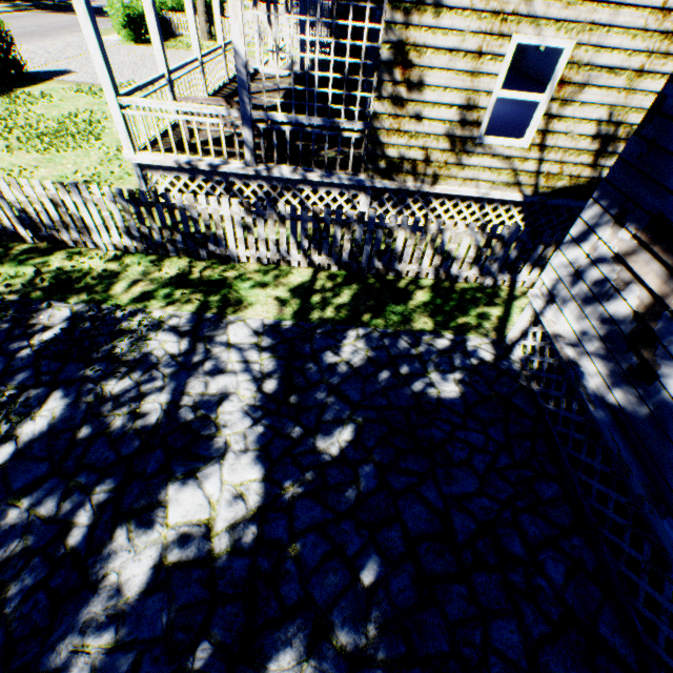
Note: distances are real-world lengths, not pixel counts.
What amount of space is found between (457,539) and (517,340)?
3.37 metres

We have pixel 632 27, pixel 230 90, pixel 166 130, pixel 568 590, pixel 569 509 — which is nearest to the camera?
pixel 568 590

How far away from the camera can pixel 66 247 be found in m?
6.48

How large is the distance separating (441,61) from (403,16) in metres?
0.91

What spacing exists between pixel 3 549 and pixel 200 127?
782 centimetres

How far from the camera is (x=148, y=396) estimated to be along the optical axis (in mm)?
4426

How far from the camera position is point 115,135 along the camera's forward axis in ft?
35.0

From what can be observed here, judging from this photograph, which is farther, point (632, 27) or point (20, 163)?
point (20, 163)

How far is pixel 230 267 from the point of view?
6402 millimetres

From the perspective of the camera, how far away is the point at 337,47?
9.88 metres

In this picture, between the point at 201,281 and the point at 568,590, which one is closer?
the point at 568,590

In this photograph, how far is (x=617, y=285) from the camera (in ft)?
11.7

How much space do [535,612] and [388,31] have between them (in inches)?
315

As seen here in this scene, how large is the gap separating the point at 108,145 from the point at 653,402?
1349 centimetres

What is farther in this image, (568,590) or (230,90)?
(230,90)

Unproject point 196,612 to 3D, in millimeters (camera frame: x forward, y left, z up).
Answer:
(3000, 1252, -2461)

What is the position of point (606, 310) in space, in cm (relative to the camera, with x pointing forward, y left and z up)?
(368, -295, 28)

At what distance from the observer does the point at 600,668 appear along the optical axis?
9.72 ft

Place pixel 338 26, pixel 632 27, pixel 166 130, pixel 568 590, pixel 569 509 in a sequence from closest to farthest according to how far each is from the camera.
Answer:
pixel 568 590 → pixel 569 509 → pixel 632 27 → pixel 166 130 → pixel 338 26

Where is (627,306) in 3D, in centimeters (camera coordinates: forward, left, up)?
(342, -296, 30)

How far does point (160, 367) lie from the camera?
476cm

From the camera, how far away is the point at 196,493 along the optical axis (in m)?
3.67

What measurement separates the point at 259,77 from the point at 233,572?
16.4 meters
